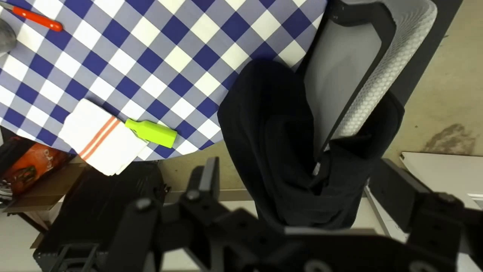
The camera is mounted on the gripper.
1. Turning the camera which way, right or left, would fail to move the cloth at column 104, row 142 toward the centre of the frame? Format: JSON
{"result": "right"}
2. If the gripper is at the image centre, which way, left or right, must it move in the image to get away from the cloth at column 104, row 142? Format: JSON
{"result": "right"}
